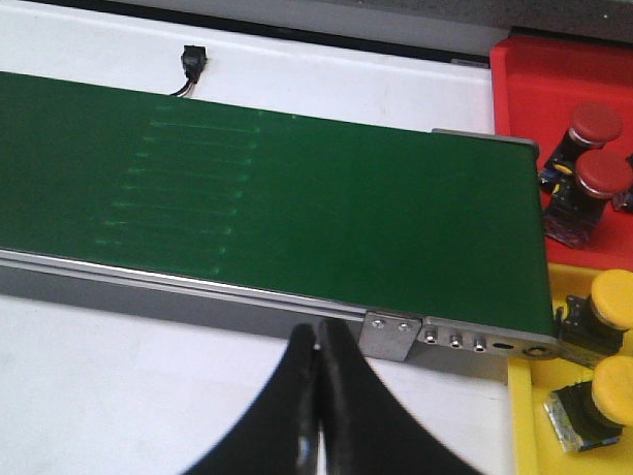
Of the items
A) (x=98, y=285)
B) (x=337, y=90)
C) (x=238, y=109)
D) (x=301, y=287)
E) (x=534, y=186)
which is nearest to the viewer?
(x=301, y=287)

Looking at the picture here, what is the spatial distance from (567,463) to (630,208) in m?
0.215

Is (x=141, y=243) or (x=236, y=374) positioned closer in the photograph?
(x=141, y=243)

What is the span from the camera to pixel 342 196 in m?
0.341

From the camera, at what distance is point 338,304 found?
300 millimetres

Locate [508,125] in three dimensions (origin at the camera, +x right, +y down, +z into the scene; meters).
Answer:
(0.165, -0.096, 0.437)

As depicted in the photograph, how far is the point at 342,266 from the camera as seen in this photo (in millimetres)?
313

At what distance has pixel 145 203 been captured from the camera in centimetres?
33.1

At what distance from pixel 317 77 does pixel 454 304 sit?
296 mm

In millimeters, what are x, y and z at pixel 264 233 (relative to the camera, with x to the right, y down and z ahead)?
(-33, -2, 324)

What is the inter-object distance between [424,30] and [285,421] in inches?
19.77

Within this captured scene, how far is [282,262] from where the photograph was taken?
12.32 inches

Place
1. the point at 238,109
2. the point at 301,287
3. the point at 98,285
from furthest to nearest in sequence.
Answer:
the point at 238,109 → the point at 98,285 → the point at 301,287

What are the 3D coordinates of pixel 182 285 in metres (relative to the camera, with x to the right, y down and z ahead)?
(-0.081, 0.029, 0.308)

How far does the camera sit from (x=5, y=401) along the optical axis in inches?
13.03

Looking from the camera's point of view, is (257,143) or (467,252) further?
(257,143)

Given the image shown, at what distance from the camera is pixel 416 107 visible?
48.8cm

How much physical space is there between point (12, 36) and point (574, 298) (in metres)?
0.571

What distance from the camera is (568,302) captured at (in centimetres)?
33.8

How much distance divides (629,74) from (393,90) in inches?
8.98

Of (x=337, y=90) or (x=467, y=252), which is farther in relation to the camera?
(x=337, y=90)

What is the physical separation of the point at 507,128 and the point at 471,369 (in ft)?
0.686

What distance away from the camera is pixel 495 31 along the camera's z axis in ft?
1.604
